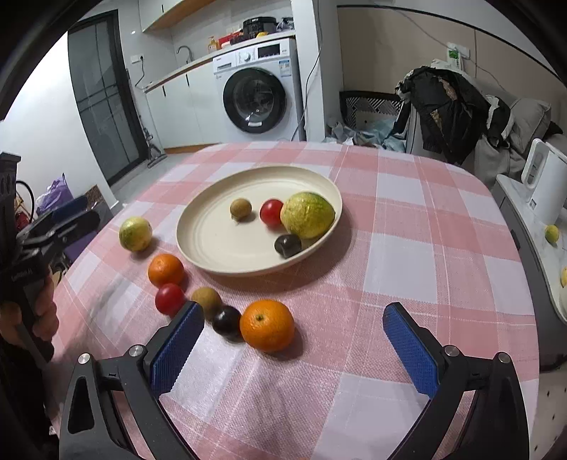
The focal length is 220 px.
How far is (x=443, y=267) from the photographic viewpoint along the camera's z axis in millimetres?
190

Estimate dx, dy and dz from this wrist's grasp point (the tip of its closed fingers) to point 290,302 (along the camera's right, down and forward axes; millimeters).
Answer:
(-4, 14, 57)

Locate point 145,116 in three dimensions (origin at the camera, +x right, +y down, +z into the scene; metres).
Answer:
(-1.679, -1.453, 1.707)

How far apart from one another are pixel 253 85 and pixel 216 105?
1.314ft

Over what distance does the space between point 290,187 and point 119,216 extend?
1.172 feet

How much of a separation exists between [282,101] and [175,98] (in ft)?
4.087

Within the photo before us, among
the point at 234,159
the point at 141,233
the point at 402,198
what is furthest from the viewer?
the point at 234,159

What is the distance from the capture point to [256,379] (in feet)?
0.456

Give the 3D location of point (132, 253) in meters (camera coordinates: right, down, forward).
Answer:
(-0.236, 0.013, 0.253)

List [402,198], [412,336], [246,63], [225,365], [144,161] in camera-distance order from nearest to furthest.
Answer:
[412,336], [225,365], [402,198], [246,63], [144,161]

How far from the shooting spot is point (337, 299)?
183 millimetres

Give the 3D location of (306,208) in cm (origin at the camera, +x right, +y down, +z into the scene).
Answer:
(1.2, -3.4, 20.4)

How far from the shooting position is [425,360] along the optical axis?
0.208ft

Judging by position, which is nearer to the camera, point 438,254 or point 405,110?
point 438,254

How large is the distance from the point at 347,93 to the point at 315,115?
576 millimetres

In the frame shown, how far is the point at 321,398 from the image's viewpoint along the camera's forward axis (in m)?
0.125

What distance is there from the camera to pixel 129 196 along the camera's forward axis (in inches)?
61.34

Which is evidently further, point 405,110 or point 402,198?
point 405,110

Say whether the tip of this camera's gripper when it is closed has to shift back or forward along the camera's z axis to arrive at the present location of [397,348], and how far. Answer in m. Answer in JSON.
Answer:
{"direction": "back", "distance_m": 0.038}

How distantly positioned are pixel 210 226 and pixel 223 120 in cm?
167.9

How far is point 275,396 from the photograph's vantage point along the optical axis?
0.129 metres

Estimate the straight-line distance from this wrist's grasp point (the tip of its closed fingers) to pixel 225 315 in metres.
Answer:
0.064

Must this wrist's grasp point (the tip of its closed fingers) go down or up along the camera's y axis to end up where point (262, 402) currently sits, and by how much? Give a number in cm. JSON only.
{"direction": "down", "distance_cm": 7.8}

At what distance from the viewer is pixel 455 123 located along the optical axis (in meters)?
0.637

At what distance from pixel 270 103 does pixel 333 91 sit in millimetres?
449

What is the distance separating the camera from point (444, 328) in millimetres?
146

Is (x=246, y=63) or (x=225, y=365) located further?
(x=246, y=63)
